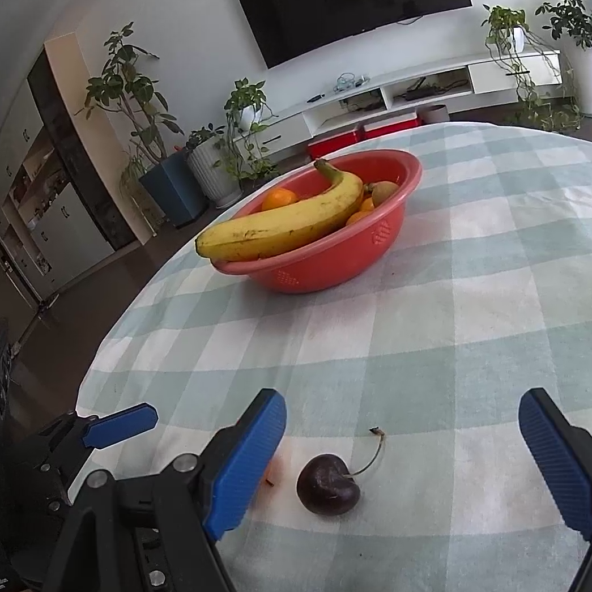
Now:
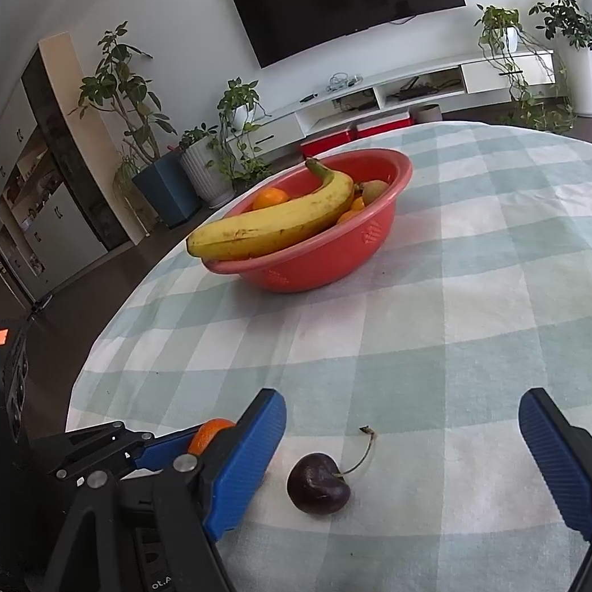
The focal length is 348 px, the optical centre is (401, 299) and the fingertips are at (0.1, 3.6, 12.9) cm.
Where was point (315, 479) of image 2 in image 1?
[325, 480]
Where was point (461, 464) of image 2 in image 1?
[470, 465]
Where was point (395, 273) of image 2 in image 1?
[405, 274]
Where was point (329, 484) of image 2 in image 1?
[339, 485]
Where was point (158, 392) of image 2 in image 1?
[166, 391]
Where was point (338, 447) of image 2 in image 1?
[348, 448]
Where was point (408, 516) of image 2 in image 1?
[417, 516]
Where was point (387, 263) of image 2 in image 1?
[396, 264]
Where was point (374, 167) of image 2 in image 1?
[383, 168]
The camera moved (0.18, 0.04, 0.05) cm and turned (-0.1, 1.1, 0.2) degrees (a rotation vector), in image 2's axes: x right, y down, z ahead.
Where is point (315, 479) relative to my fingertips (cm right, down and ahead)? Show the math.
In image 1: (325, 480)
Lens distortion: too large to triangulate
Depth ≈ 13.5 cm
Right of the camera ≈ -3.8 cm
Down from the camera ≈ 7.9 cm
Offset = (right, down, depth) − fingertips = (-3.8, 7.9, 13.5) − (0.1, 3.6, 12.9) = (-3.9, 4.3, 0.6) cm
Is that point where the fingertips would close? no
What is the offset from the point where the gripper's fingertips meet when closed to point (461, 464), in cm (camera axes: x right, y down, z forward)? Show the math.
In image 1: (470, 465)
Lens distortion: too large to triangulate
Depth ≈ 14.4 cm
Right of the camera ≈ 2.7 cm
Down from the camera ≈ 7.5 cm
Offset = (right, down, depth) − fingertips = (2.7, 7.5, 14.4) − (0.1, 3.6, 12.9) = (2.6, 3.9, 1.5) cm
Is that point where the fingertips would close? no
